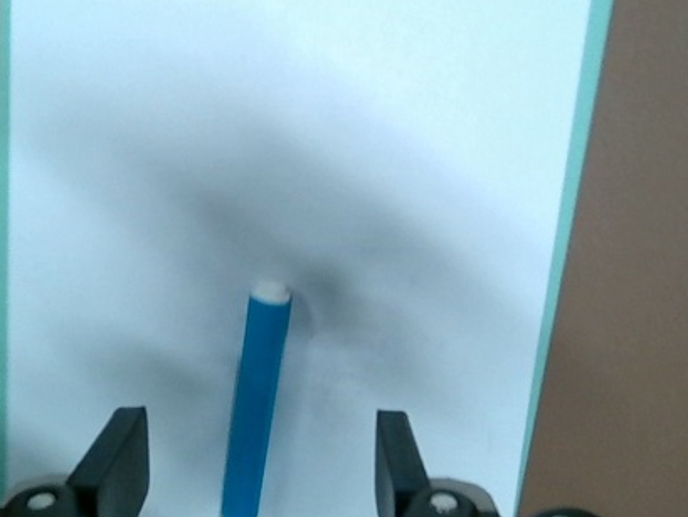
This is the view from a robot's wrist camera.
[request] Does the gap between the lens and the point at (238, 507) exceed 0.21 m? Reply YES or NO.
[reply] YES
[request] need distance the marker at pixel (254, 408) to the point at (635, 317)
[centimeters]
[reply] 15.4 cm
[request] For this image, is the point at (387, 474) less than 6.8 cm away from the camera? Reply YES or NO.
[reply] NO
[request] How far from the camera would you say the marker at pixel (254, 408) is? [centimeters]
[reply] 25.2 cm
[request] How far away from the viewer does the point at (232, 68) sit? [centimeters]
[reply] 23.5 cm
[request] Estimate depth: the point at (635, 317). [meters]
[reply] 0.266 m
